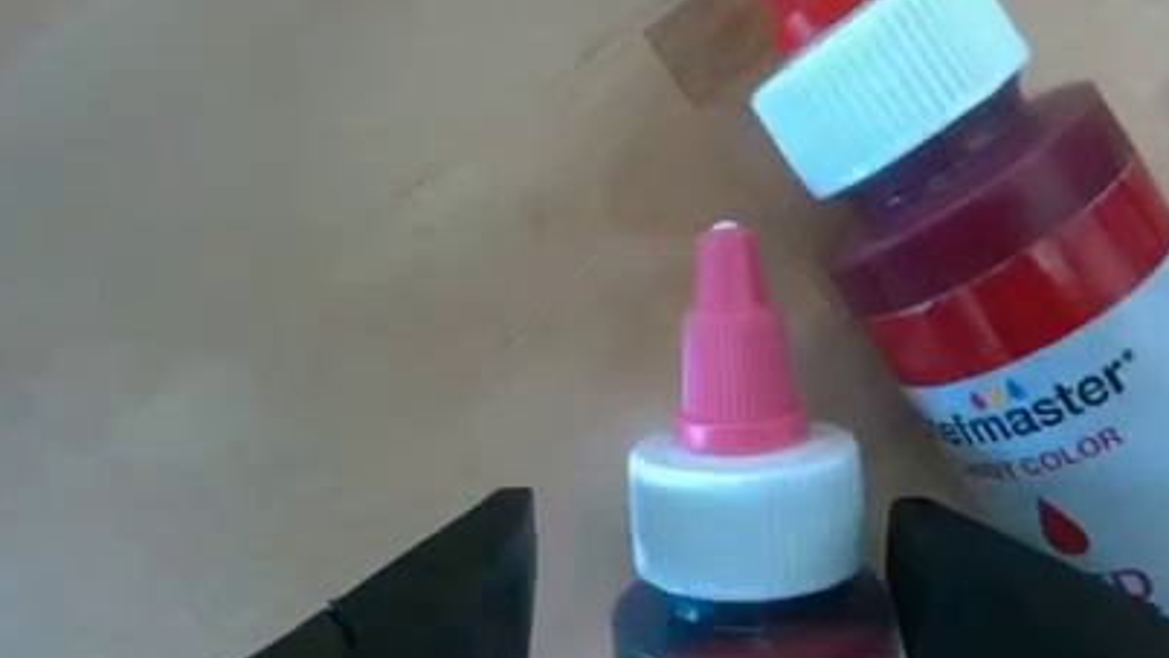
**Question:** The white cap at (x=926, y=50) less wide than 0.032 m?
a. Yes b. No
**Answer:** a

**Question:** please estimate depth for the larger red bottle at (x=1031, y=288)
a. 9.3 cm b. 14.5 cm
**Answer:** a

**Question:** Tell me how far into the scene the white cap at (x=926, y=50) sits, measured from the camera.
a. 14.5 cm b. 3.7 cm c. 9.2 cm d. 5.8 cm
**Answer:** c

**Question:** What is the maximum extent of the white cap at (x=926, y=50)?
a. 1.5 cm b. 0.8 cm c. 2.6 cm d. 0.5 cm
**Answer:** c

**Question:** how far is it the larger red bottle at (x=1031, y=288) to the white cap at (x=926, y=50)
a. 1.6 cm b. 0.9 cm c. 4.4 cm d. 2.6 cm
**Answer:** d

